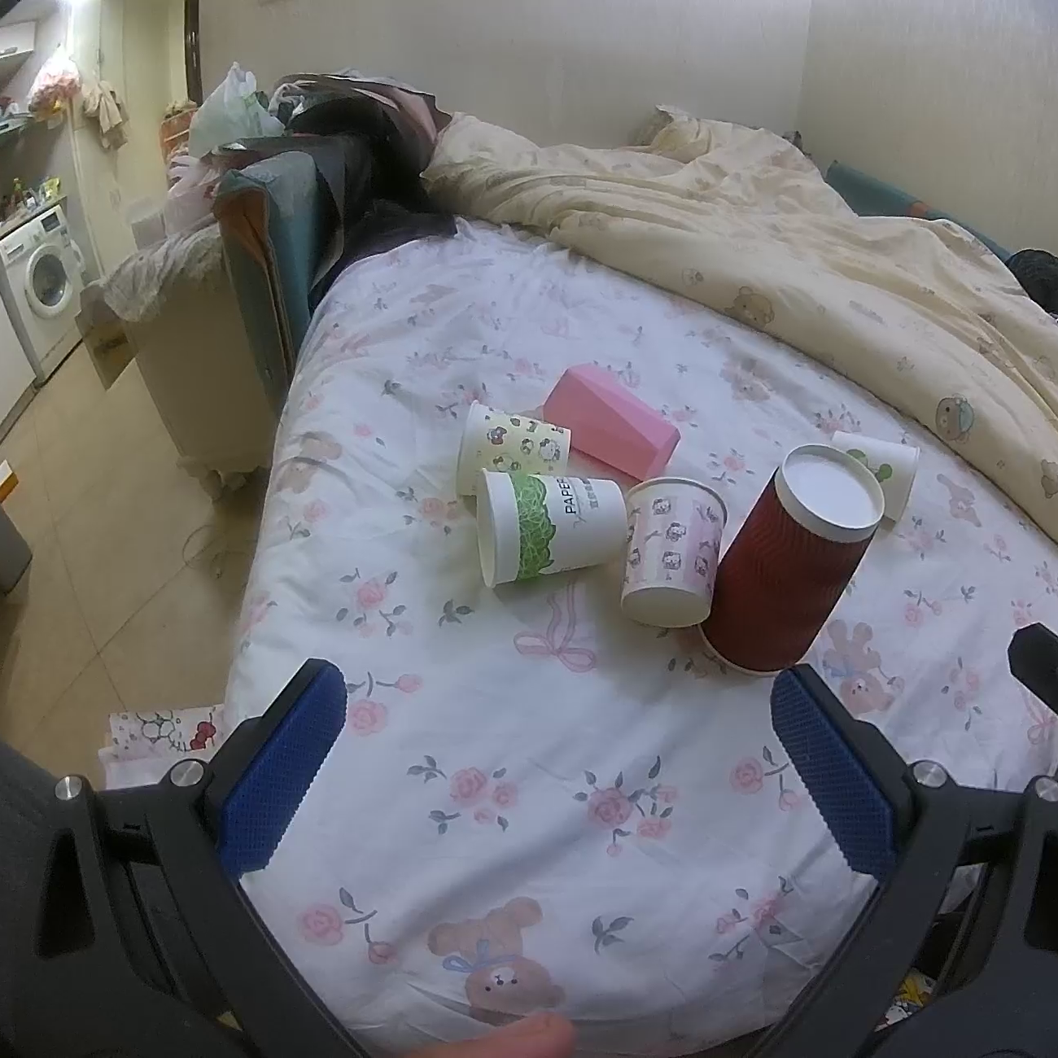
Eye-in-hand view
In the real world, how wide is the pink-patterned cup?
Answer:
Approximately 2.1 in.
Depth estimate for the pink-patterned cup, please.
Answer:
Approximately 10.7 in.
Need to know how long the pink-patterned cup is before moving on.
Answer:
Approximately 3.6 in.
